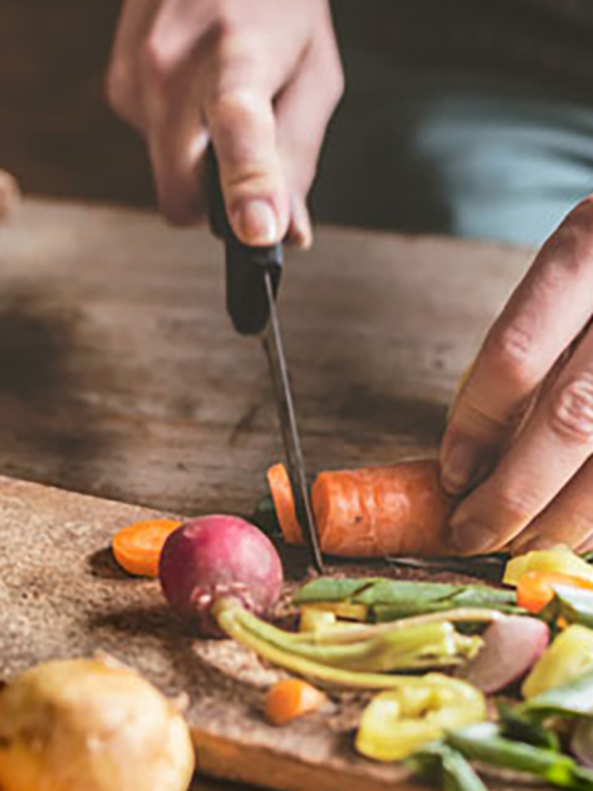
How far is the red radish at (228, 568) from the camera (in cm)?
66.5
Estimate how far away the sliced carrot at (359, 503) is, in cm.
71.5
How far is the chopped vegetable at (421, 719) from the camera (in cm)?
62.6
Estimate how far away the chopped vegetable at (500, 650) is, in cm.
64.0
